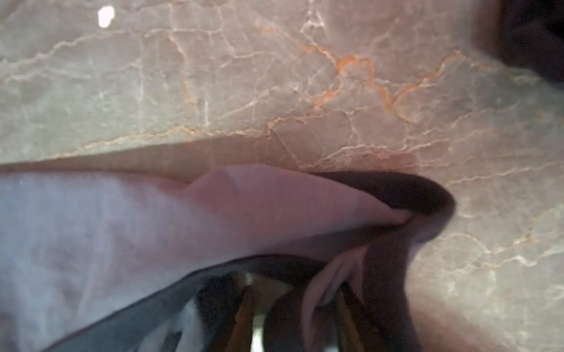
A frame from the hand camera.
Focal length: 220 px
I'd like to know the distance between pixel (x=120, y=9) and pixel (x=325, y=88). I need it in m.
Approximately 0.083 meters.
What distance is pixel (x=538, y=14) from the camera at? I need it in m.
Approximately 0.077 meters.
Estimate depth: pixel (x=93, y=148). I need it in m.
Approximately 0.090 meters.
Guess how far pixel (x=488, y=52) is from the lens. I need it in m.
Approximately 0.095 meters.
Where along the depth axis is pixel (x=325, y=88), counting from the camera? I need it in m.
Approximately 0.093 meters.
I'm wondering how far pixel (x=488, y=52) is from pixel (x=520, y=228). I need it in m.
Approximately 0.080 meters.
